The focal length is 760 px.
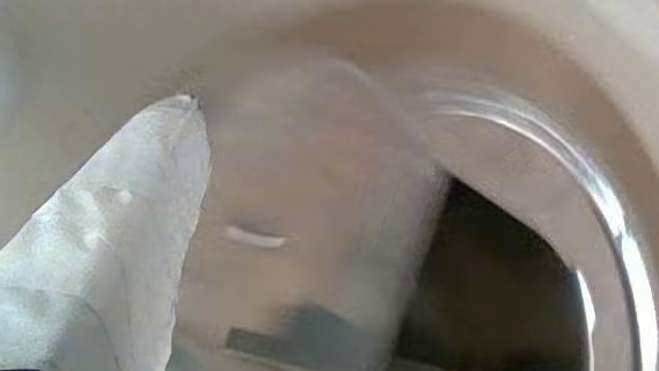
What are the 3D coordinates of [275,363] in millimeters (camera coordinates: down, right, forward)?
(64, -18, 278)

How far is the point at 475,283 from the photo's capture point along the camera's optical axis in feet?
1.059

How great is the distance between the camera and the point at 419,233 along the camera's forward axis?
1.021ft

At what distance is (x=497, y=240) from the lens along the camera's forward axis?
330mm

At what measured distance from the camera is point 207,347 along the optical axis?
0.266 metres

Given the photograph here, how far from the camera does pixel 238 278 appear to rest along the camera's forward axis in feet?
0.896

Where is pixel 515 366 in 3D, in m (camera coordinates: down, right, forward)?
(0.081, 0.084, 0.331)

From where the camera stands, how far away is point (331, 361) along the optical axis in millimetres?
287

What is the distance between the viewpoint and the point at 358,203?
29.9 cm

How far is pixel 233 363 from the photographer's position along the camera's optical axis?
0.271 meters

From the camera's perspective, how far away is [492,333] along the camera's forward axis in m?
0.325
